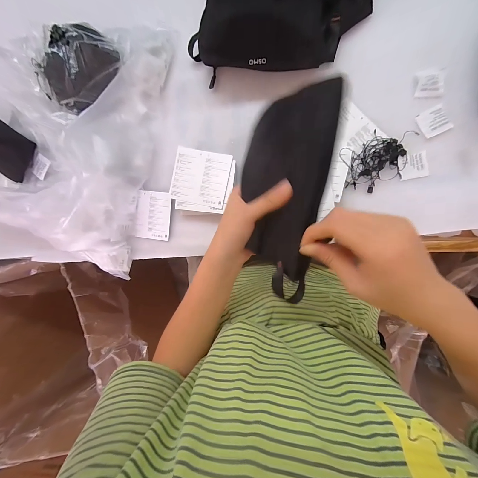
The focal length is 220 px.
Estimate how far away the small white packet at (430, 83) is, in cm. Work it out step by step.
Opposite edges: (415, 83), (444, 83)
True span ≈ 4.3 cm
Span in pixels = 444 - 415 = 29 px
Distance = focal length * true span / span in pixels = 220 * 4.3 / 29 = 32.6 cm
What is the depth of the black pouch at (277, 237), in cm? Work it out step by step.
Opposite edges: (334, 77), (287, 301)
True span ≈ 24.6 cm
Span in pixels = sqrt((334 - 287)^2 + (301 - 77)^2) = 229 px
Distance = focal length * true span / span in pixels = 220 * 24.6 / 229 = 23.6 cm
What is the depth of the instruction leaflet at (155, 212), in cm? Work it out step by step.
Opposite edges: (156, 191), (150, 239)
True span ≈ 9.0 cm
Span in pixels = sqrt((156 - 150)^2 + (239 - 191)^2) = 48 px
Distance = focal length * true span / span in pixels = 220 * 9.0 / 48 = 41.2 cm
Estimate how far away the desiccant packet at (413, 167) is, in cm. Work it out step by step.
Opposite edges: (398, 168), (428, 163)
True span ≈ 4.7 cm
Span in pixels = sqrt((428 - 398)^2 + (168 - 163)^2) = 30 px
Distance = focal length * true span / span in pixels = 220 * 4.7 / 30 = 34.5 cm
